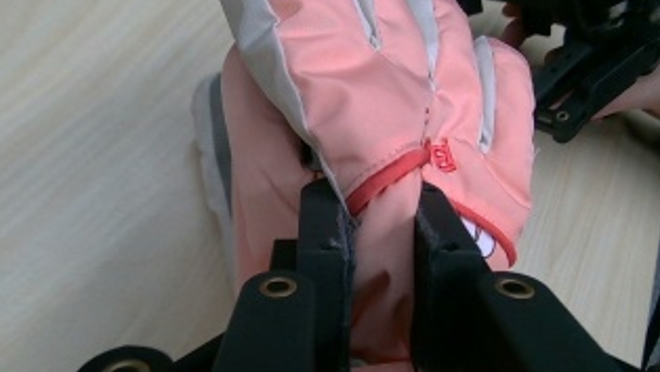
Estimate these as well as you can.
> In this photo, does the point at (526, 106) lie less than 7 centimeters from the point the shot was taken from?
no
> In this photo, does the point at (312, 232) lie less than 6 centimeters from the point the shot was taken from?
no
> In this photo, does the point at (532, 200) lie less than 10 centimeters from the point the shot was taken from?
no
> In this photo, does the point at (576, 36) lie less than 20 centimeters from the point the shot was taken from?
no
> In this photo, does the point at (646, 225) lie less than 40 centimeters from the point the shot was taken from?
yes
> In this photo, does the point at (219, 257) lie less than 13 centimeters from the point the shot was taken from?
no
